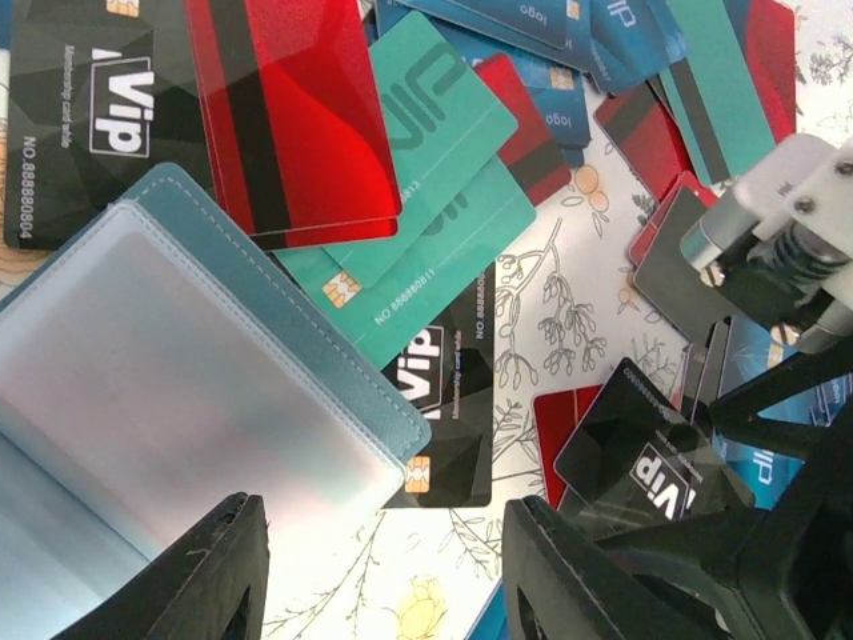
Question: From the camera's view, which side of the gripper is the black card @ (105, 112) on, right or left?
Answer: left

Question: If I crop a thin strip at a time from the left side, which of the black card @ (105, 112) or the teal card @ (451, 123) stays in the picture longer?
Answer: the teal card

